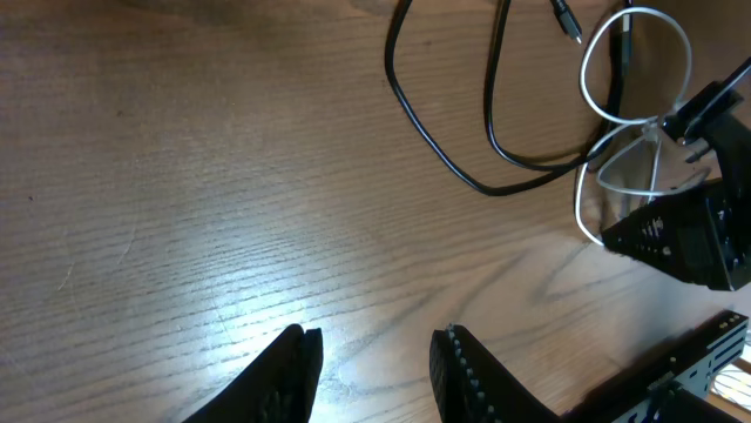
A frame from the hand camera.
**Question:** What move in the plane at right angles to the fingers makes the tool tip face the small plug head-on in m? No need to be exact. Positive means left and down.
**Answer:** [-0.14, -0.07]

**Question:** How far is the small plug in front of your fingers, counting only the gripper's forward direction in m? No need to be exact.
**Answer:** 0.23

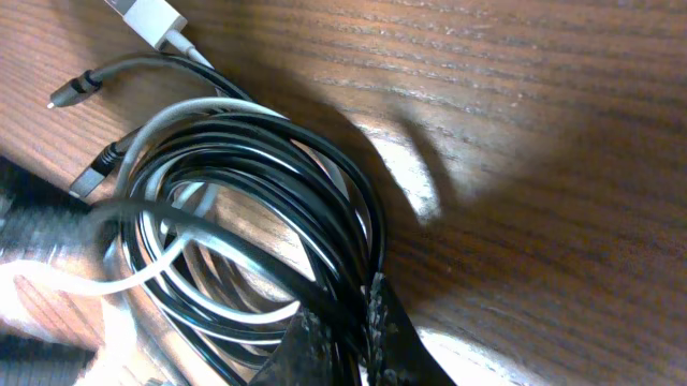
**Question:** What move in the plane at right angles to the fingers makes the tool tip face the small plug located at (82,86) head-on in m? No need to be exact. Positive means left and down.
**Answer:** [0.10, -0.05]

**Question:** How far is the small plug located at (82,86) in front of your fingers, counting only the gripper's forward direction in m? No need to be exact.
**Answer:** 0.07

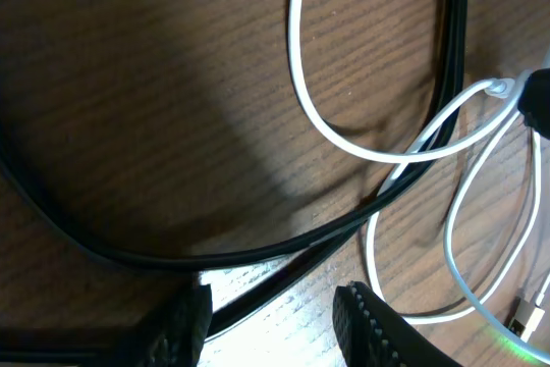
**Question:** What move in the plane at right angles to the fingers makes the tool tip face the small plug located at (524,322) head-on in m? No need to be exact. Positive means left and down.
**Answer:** [-0.15, 0.09]

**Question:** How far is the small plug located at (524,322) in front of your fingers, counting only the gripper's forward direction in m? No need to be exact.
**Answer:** 0.07

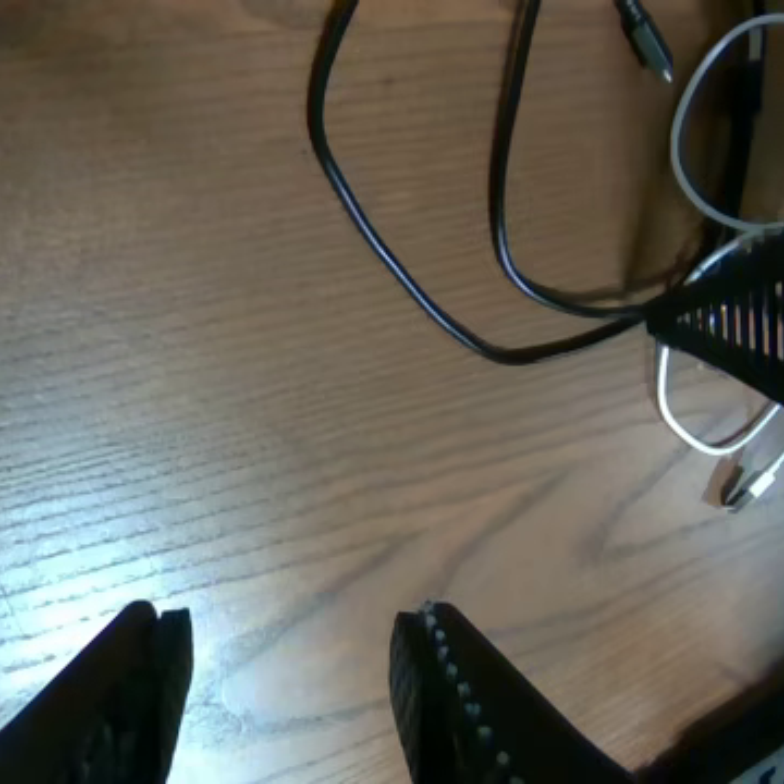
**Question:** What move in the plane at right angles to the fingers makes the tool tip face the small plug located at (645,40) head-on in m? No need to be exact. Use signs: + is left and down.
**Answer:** [-0.13, -0.08]

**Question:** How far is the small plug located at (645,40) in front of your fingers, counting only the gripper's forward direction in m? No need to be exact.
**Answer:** 0.23

